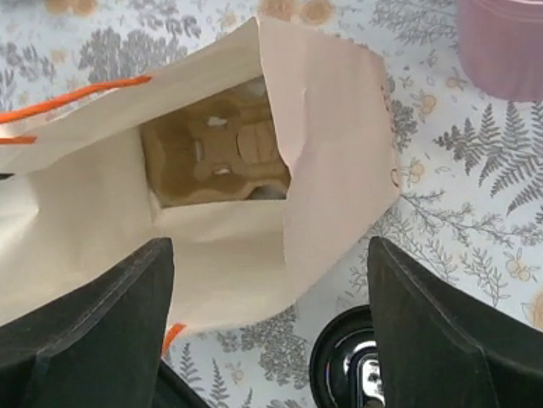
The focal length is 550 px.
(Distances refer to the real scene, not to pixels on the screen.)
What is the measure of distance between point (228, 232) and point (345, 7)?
236 millimetres

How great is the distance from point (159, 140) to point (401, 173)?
20.5 cm

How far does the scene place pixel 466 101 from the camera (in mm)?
450

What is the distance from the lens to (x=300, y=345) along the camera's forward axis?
1.530 feet

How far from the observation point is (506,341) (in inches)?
3.16

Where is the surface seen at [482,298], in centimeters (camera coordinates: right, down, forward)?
(16.2, 7.2, 42.3)

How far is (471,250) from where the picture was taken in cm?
43.1

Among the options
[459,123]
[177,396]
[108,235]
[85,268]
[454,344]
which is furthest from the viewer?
[177,396]

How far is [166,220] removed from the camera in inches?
18.55

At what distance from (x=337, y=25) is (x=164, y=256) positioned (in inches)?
16.26

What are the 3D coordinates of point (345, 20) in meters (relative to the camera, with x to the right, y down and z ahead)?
(0.069, -0.170, 0.500)

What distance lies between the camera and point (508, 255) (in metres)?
0.421

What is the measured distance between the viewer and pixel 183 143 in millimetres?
476

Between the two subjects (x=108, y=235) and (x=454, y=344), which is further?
(x=108, y=235)

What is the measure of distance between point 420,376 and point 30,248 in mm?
290

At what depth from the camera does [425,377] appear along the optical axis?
9.4 centimetres

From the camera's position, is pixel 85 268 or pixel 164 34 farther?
pixel 164 34

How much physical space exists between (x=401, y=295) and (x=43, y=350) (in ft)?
0.218

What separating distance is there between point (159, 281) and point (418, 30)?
0.410 m

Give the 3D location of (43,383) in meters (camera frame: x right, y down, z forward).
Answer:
(-0.028, 0.022, 0.069)

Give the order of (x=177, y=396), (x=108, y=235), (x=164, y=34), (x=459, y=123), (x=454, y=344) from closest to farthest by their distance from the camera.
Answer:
(x=454, y=344), (x=108, y=235), (x=459, y=123), (x=177, y=396), (x=164, y=34)

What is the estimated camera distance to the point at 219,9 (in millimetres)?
550

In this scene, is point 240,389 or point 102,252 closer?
point 102,252
